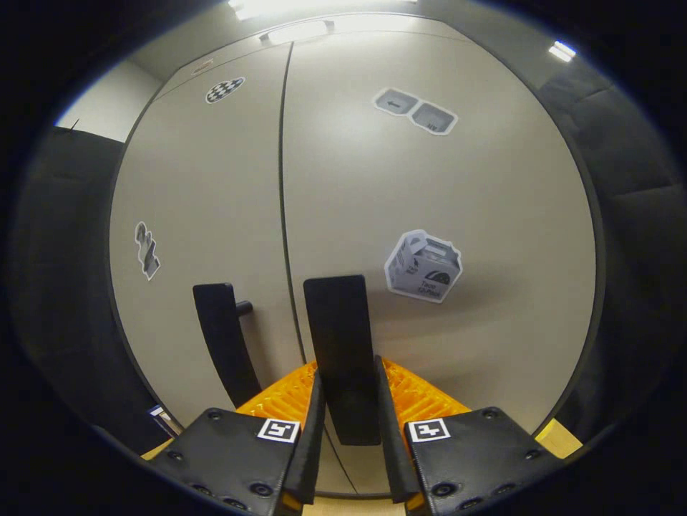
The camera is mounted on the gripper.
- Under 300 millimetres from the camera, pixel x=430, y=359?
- yes
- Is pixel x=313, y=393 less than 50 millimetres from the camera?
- no
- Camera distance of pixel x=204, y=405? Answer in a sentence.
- The range from the camera to pixel x=204, y=405 is 156 millimetres.
